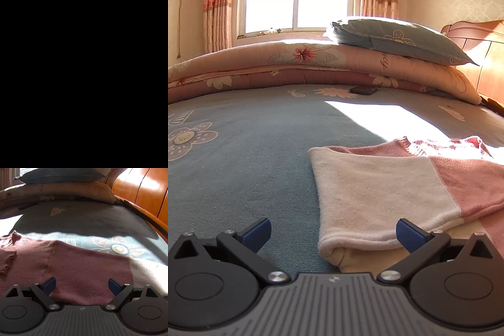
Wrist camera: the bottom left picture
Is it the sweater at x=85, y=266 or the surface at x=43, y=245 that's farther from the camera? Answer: the surface at x=43, y=245
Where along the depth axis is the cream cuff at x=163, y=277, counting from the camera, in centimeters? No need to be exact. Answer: 19 cm
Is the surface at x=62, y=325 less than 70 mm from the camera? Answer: yes
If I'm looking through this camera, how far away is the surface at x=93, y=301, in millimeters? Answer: 141 mm
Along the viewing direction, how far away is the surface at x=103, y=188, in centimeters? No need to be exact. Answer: 67 cm
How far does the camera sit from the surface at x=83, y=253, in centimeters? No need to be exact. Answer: 23 cm
